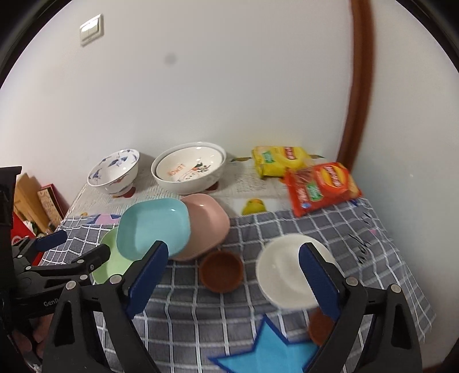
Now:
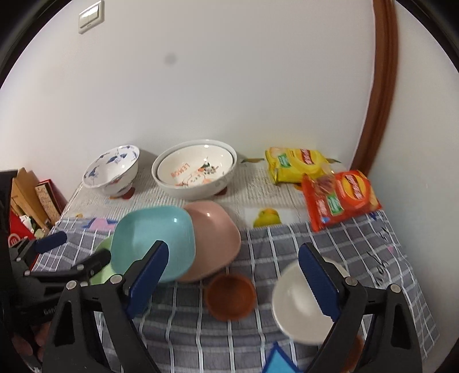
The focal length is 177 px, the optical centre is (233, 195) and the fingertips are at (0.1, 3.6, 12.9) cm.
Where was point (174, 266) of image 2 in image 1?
[172, 248]
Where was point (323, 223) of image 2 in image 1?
[303, 208]
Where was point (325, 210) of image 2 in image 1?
[305, 197]
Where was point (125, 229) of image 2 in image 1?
[128, 221]
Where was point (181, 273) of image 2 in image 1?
[178, 251]
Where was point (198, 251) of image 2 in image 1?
[193, 235]
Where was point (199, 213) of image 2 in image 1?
[194, 204]
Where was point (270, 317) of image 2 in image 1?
[258, 292]
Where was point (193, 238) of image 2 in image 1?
[189, 225]
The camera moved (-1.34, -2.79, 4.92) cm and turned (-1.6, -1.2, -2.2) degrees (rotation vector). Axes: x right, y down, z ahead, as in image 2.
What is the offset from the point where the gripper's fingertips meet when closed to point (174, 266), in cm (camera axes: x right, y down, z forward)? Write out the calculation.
Match in image 1: (172, 248)
Lens distortion: too large to triangulate
Depth ≈ 23.4 cm
Right of the camera ≈ -8.6 cm
Down from the camera ≈ 10.4 cm
From the fingertips = (right, down, depth) − fingertips = (-8.6, 10.4, 23.4) − (0.1, 3.6, 12.9) = (-8.7, 6.8, 10.5) cm
Would closing now pinch that exact spot? no
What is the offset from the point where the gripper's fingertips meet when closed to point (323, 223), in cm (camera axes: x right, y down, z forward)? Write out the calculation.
Match in image 1: (303, 208)
Lens distortion: too large to triangulate
Depth ≈ 29.7 cm
Right of the camera ≈ 16.8 cm
Down from the camera ≈ 5.2 cm
From the fingertips = (right, down, depth) − fingertips = (16.8, 5.2, 29.7) − (0.1, 3.6, 12.9) = (16.7, 1.6, 16.8) cm
Would closing now pinch that exact spot? no
